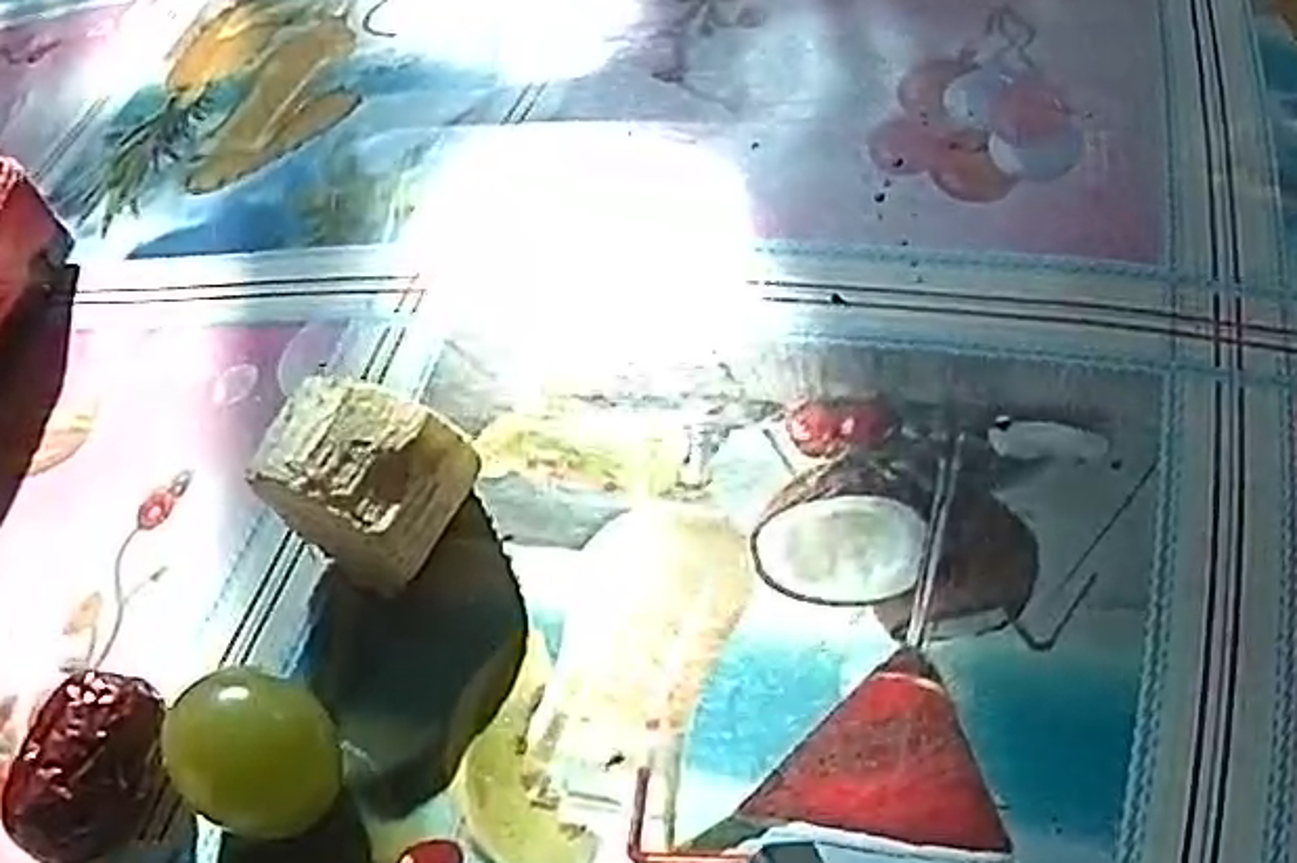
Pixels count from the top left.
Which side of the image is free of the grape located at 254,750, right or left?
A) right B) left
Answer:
A) right
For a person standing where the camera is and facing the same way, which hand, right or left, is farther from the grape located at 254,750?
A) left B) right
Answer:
B) right
